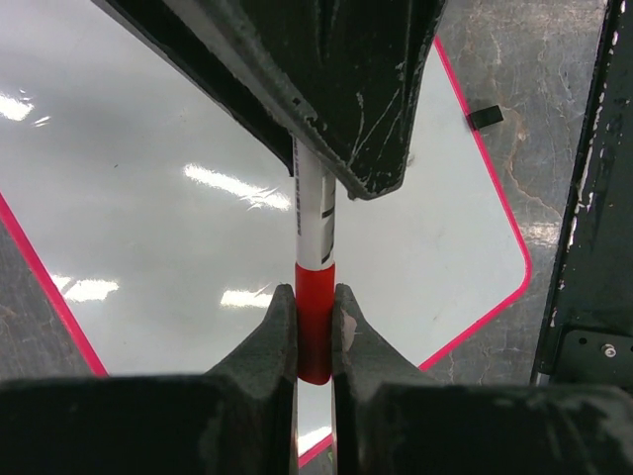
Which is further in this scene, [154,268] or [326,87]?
[154,268]

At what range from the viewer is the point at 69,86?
0.221 metres

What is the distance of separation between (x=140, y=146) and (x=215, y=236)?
0.062 meters

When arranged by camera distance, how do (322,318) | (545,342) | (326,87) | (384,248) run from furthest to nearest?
(545,342) → (384,248) → (322,318) → (326,87)

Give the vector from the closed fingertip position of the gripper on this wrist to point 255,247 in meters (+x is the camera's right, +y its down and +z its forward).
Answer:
(-0.036, -0.013, 0.101)

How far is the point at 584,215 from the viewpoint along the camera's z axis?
1.123ft

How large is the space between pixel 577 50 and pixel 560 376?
0.271 m

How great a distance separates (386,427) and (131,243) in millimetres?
221

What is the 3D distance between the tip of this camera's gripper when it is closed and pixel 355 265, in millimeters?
128

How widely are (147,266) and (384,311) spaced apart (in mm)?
149

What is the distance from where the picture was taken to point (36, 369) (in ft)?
1.765

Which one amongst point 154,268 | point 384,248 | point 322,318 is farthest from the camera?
point 384,248

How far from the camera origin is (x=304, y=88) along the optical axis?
0.224 ft

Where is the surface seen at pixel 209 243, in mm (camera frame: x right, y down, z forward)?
(-60, 4, 241)

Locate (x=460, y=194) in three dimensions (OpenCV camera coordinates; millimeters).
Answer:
(106, -32, 313)

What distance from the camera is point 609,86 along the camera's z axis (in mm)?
316

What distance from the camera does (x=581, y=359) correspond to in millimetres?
367

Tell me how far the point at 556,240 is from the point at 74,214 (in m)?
0.351

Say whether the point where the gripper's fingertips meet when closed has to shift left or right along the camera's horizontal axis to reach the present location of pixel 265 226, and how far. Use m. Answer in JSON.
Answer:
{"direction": "left", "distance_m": 0.030}

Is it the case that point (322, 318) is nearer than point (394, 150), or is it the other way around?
point (394, 150)

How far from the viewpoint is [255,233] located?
0.823ft

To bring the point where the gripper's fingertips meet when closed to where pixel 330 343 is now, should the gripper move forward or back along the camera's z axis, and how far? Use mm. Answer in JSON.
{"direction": "back", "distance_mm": 57}

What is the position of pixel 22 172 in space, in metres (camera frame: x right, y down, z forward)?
(-0.145, -0.032, 0.212)

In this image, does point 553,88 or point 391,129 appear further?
point 553,88

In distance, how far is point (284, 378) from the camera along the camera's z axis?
7.5 cm

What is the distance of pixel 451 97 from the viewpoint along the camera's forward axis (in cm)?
31.5
